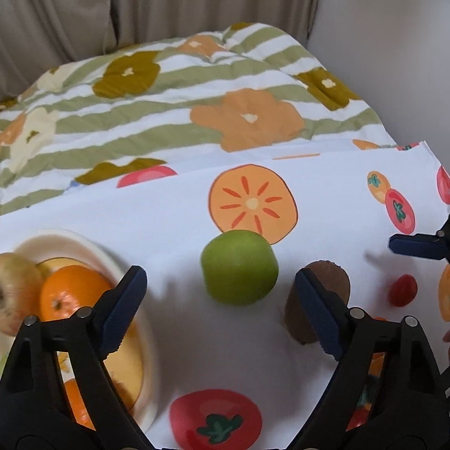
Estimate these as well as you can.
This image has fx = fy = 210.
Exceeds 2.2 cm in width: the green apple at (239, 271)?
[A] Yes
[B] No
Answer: A
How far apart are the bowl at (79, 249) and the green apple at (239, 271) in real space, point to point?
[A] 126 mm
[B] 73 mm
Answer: A
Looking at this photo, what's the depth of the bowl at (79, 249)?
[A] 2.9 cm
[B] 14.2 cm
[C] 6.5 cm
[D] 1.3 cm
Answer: B
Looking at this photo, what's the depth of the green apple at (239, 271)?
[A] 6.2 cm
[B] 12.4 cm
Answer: B
